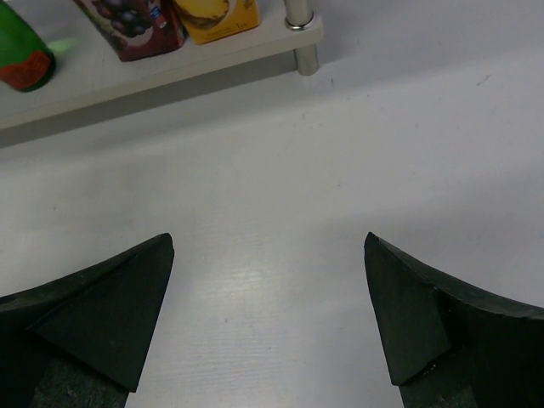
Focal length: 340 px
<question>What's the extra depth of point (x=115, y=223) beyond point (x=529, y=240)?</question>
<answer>Point (x=115, y=223) is 84 millimetres farther back.</answer>
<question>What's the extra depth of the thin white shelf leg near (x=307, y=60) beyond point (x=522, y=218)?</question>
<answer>The thin white shelf leg near (x=307, y=60) is 77 millimetres farther back.</answer>
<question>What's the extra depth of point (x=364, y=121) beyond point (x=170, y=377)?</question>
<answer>Point (x=364, y=121) is 51 millimetres farther back.</answer>
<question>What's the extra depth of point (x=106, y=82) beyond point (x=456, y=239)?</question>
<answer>Point (x=106, y=82) is 59 millimetres farther back.</answer>
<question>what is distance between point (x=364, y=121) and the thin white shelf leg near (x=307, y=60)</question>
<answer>Roughly 90 millimetres in a straight line.</answer>
